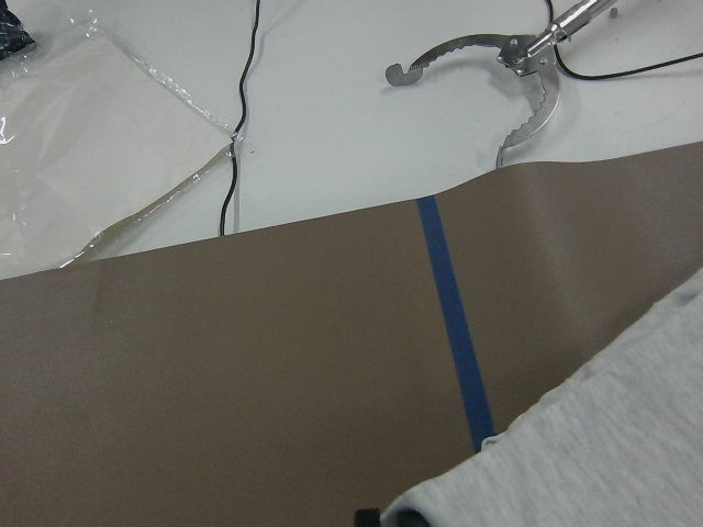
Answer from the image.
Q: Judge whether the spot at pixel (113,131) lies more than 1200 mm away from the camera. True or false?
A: False
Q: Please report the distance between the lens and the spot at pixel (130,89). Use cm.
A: The depth is 54.7 cm.
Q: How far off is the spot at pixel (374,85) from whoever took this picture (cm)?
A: It's 49.6 cm away.
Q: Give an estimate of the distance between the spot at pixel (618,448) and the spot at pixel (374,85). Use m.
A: About 0.401 m apart.
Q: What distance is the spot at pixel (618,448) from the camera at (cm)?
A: Looks like 18.4 cm.
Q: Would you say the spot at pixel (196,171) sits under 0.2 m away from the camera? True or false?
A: False
